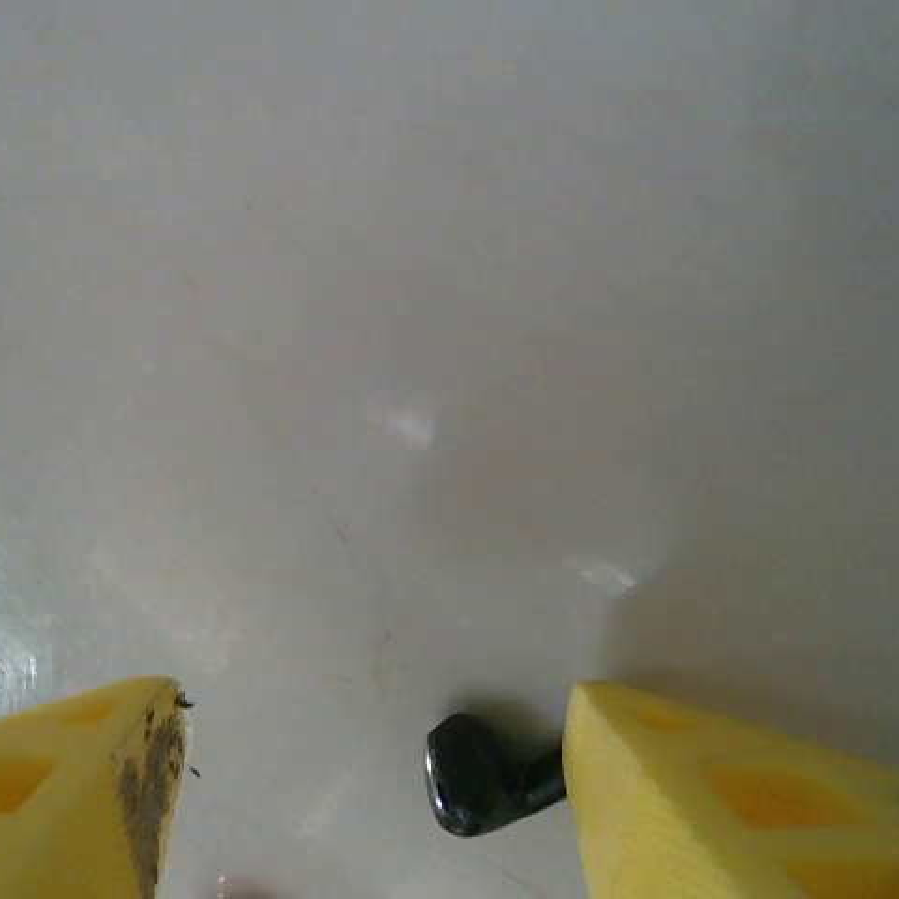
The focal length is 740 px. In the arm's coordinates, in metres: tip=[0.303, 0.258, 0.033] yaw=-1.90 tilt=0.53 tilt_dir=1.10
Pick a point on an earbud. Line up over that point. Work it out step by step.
Earbud: pixel (482, 791)
Spot straight below the gripper: (441, 630)
Gap right in the image ≈ 0.011 m
Gap up in the image ≈ -0.020 m
Image right, in the arm's axes = (cos(yaw), sin(yaw)) = (cos(-1.90), sin(-1.90)) = (-0.323, -0.946)
Image up, in the arm's axes = (-sin(yaw), cos(yaw)) = (0.946, -0.323)
Move = gap right × image right + gap up × image up = 0.011 × (-0.323, -0.946) + (-0.020) × (0.946, -0.323) = (-0.022, -0.004) m
Goal = tip + move = (0.303, 0.258) + (-0.022, -0.004) = (0.281, 0.254) m
Length of the move = √((-0.022)² + (-0.004)²) = 0.022 m
Lined up already (within 0.02 m)? 0.022 ≥ 0.02, so no
